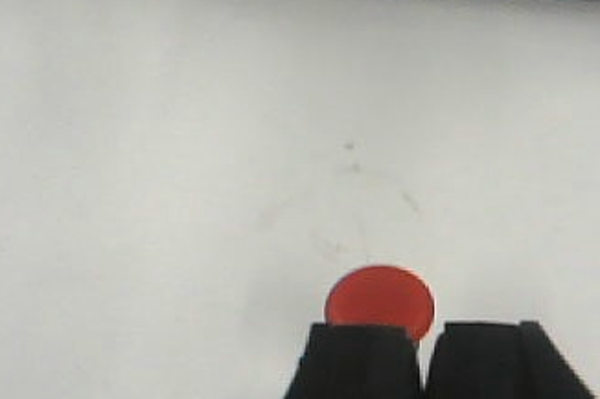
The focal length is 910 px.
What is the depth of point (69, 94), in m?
0.497
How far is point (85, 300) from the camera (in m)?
0.399
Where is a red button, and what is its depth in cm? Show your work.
Position in the image: (374, 296)
Endpoints: (332, 290), (433, 308)
Size in pixels = sqrt((433 - 332)**2 + (308 - 290)**2) = 103 px
Actual size ~ 3.6 cm
Distance = focal length * actual size / size in pixels = 910 * 3.6 / 103 = 31.8 cm
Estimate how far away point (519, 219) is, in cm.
45.0
